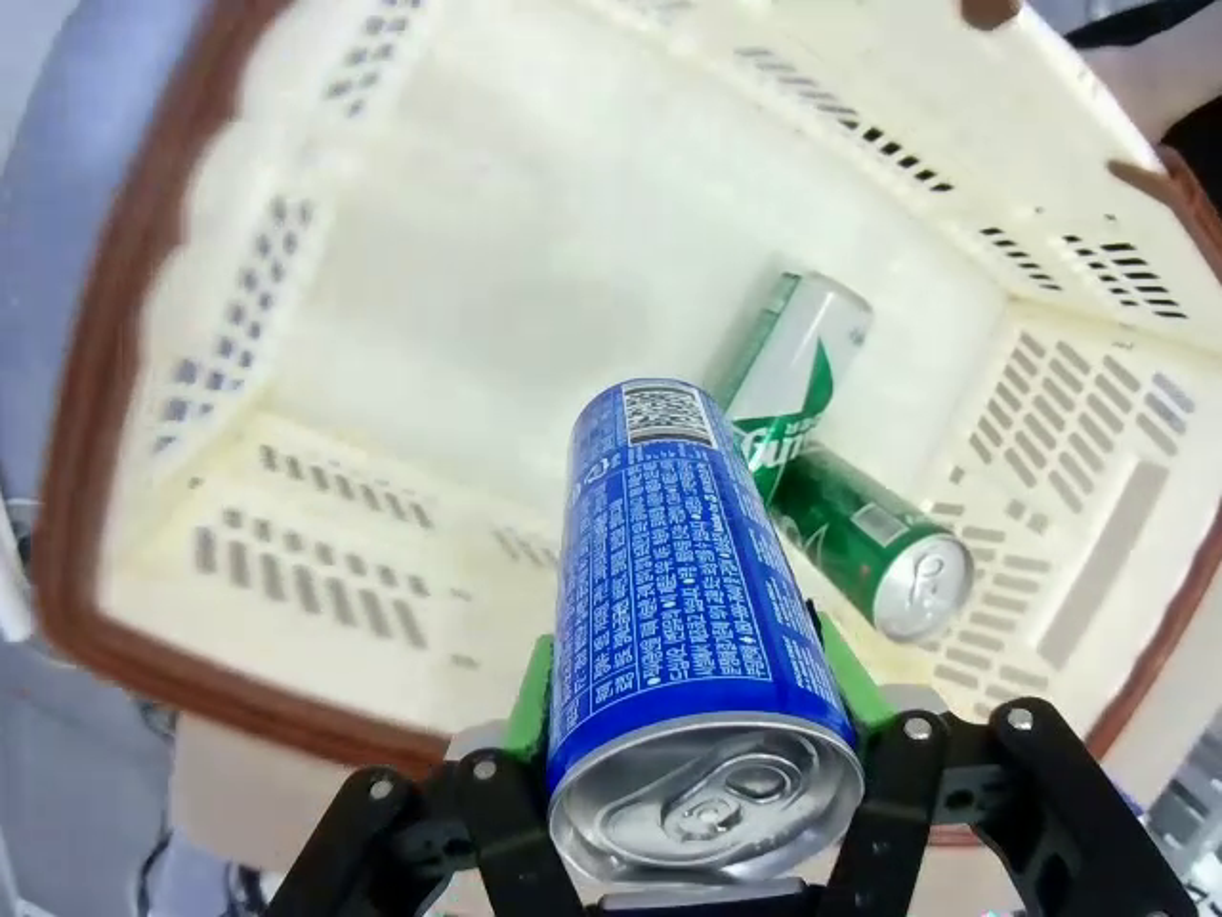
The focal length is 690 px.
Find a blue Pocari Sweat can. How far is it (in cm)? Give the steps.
Location: (680, 574)
Edge pixels: (554, 633), (818, 633)
Apparent size = 818 - 554 = 264 px
Actual size ~ 4.7 cm
Depth = focal length * actual size / apparent size = 690 * 4.7 / 264 = 12.3 cm
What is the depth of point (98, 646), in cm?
12.4
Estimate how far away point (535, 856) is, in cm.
8.2
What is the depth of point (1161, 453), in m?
0.252
